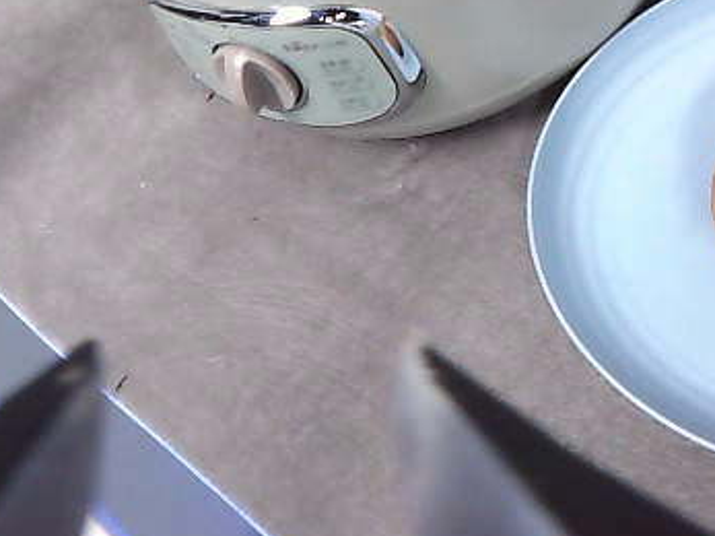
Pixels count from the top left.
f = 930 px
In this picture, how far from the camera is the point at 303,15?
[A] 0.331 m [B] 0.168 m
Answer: A
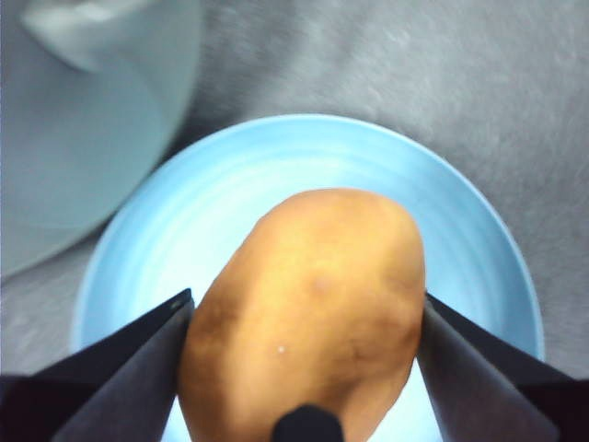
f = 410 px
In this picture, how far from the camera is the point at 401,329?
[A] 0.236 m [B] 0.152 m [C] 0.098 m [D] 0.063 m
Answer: C
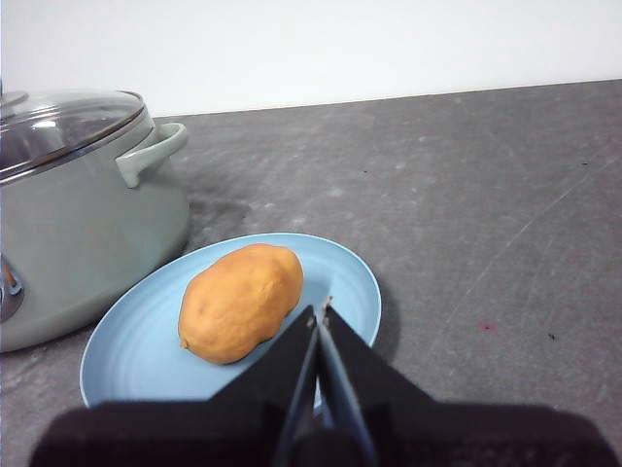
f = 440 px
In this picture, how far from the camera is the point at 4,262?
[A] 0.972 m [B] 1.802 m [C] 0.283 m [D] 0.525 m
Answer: C
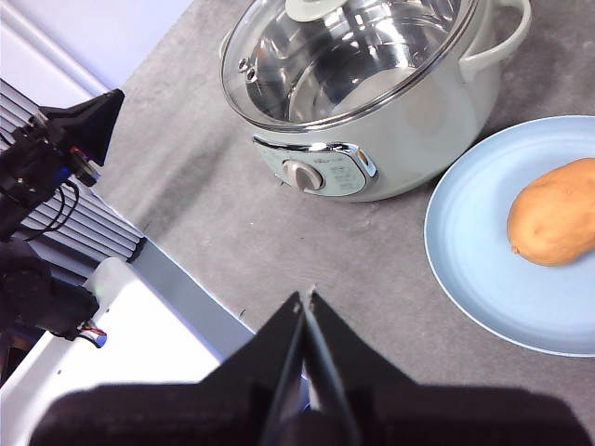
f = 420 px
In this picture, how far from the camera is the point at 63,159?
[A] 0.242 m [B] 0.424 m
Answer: B
